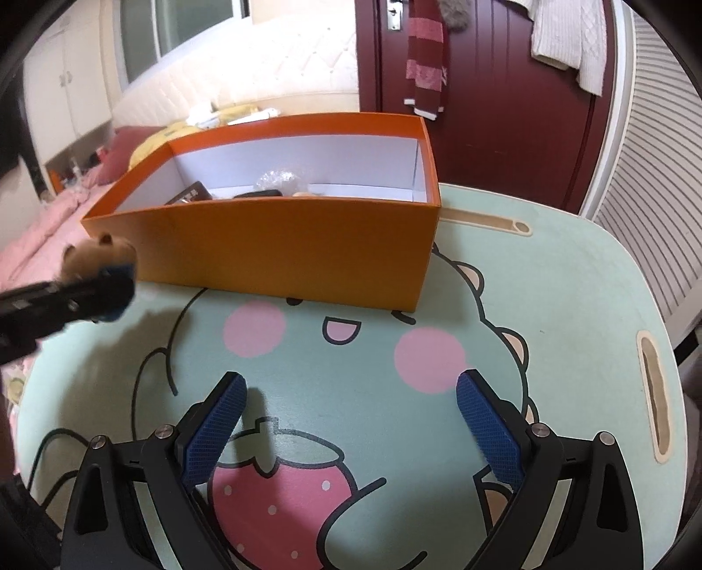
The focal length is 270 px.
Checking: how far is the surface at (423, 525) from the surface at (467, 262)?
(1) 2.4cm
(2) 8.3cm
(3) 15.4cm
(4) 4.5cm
3
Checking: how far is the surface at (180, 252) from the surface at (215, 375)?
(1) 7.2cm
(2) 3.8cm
1
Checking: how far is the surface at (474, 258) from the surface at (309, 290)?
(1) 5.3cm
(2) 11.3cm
2
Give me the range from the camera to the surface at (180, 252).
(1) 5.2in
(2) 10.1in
1
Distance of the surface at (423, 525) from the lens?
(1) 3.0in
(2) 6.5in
1
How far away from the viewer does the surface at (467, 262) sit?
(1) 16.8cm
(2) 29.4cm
1
